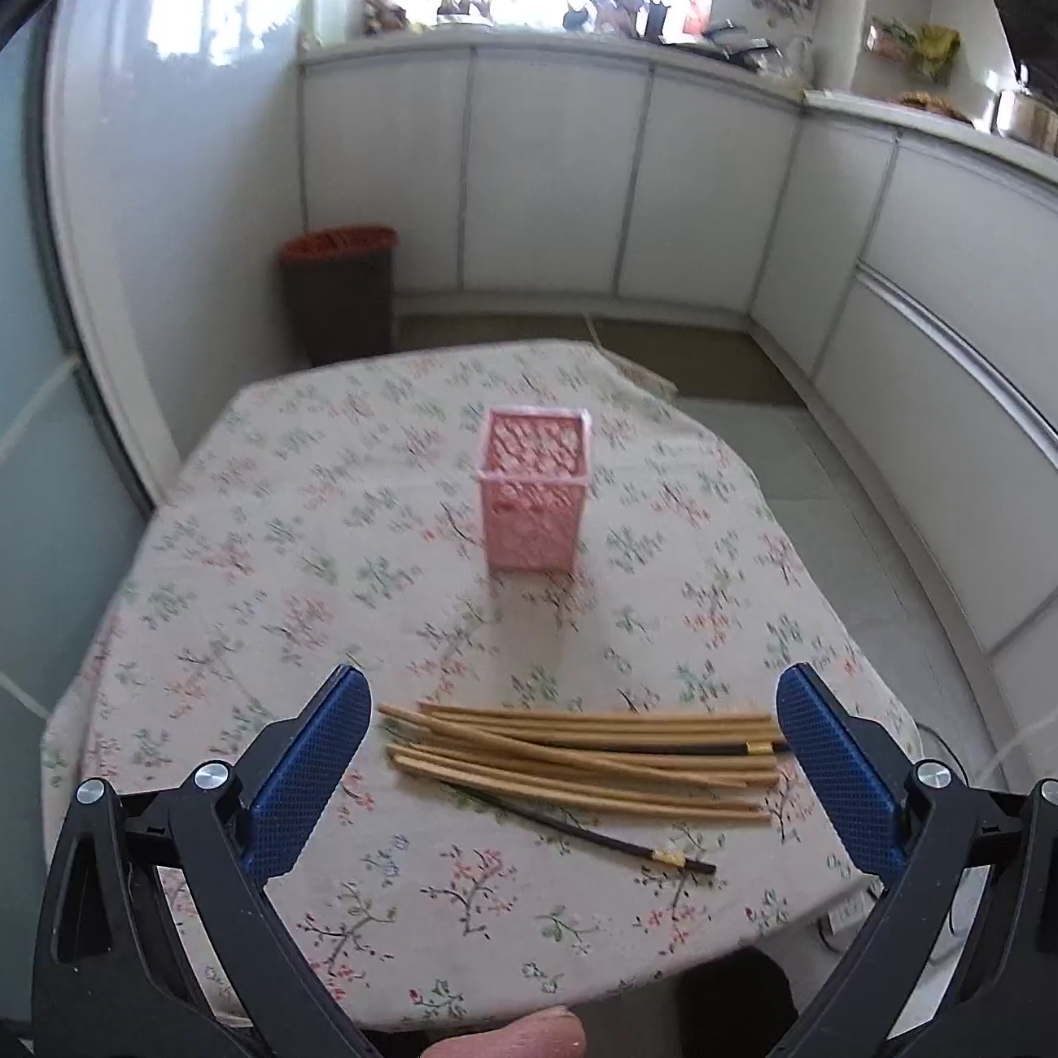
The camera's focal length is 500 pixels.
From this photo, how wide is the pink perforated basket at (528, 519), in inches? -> about 2.7 inches
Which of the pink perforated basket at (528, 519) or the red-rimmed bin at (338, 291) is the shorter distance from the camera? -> the pink perforated basket
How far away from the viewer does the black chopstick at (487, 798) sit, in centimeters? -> about 26.9 centimeters
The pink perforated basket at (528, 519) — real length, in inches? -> about 4.8 inches
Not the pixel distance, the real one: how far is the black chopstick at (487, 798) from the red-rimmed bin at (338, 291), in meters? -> about 0.955 meters
